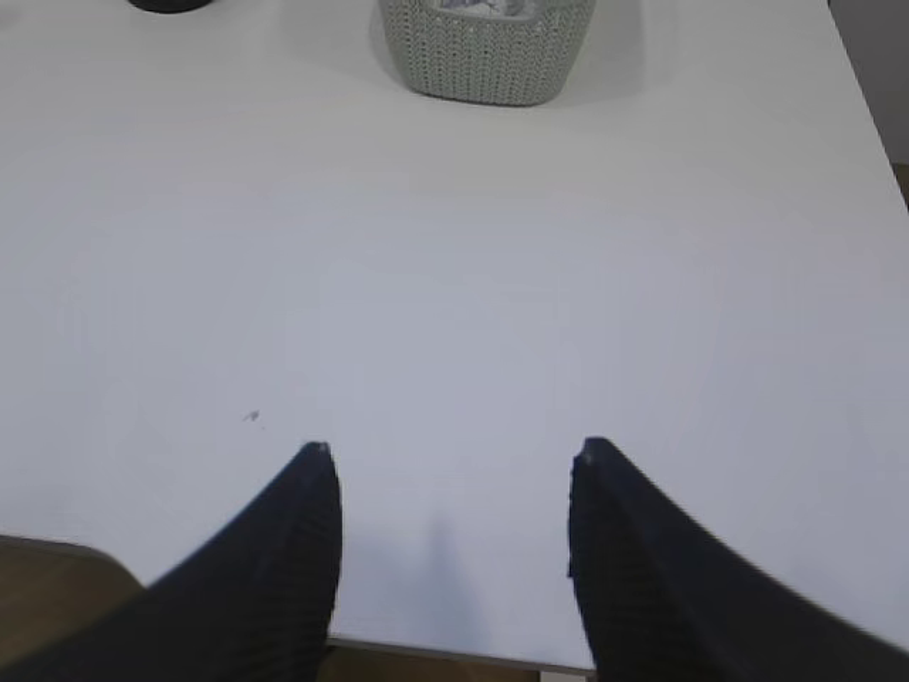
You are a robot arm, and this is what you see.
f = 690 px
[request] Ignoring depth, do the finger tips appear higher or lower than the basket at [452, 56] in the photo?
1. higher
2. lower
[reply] 2
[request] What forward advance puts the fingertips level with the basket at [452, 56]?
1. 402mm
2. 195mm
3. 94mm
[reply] 1
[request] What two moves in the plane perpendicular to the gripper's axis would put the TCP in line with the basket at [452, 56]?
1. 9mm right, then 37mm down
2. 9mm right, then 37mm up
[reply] 2
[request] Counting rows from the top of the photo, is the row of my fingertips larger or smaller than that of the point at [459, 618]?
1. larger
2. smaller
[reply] 2
